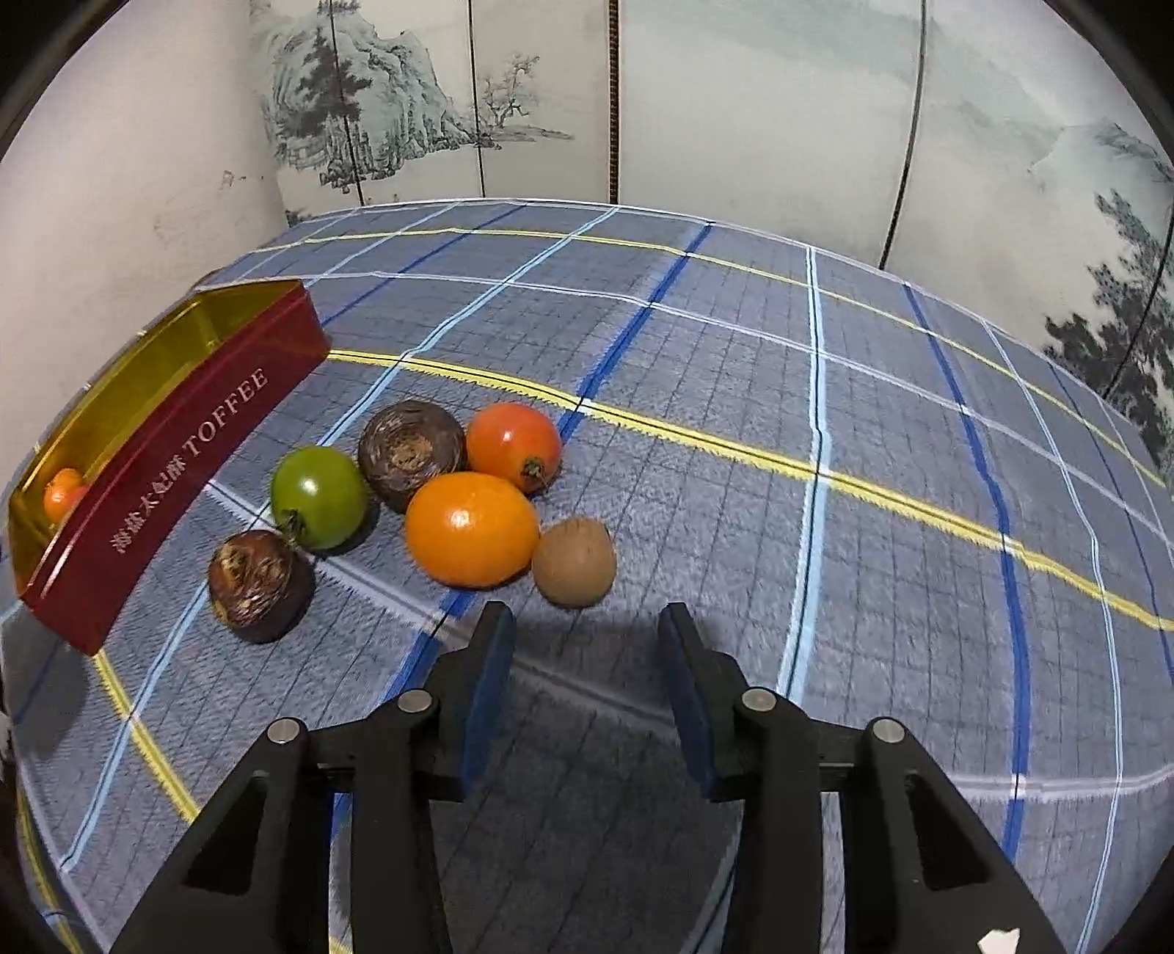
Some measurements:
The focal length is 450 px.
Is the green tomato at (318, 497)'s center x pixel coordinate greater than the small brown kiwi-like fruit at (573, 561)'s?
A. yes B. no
B

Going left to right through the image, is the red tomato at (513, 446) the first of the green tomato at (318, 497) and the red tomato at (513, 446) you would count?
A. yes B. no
B

